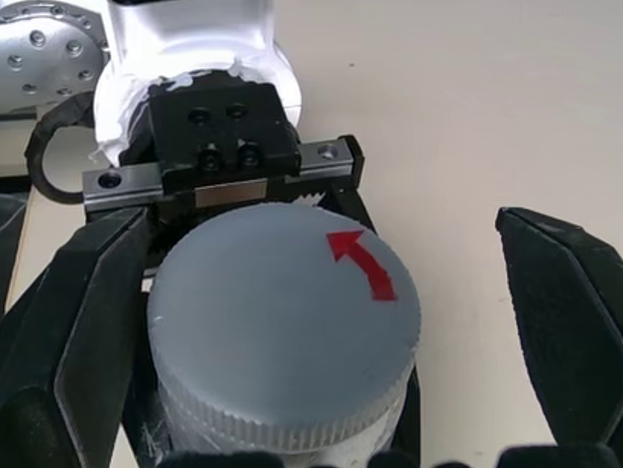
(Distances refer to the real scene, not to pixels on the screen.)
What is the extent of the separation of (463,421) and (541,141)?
0.241m

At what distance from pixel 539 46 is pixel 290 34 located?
8.94 inches

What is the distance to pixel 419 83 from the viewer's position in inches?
19.30

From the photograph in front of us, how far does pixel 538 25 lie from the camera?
0.574 m

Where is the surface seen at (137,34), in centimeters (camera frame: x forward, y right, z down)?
(17.2, -5.2, -5.9)

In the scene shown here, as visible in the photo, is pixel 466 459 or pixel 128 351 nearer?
pixel 128 351

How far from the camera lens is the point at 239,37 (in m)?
0.182

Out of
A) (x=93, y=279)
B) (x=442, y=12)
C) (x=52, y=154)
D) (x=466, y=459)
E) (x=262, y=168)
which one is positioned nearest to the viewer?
(x=93, y=279)

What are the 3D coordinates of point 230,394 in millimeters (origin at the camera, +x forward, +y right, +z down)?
(95, -13, 25)

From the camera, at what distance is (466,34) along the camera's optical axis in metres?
0.551

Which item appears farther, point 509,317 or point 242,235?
point 509,317

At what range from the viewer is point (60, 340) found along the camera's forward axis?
79mm

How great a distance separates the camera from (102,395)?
9.1 centimetres

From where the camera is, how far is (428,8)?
583 mm

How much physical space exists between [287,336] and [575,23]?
0.587 metres

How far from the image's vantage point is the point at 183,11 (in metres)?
0.168

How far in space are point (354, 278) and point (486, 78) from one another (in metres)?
0.433

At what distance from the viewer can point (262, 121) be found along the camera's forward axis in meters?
0.155

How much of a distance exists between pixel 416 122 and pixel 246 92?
0.310 metres

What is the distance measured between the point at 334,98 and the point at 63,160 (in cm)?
20.7

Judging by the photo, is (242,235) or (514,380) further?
(514,380)

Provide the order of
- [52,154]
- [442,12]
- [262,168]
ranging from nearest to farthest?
1. [262,168]
2. [52,154]
3. [442,12]

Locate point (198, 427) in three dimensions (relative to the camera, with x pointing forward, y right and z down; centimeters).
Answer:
(9.8, -1.8, 3.1)
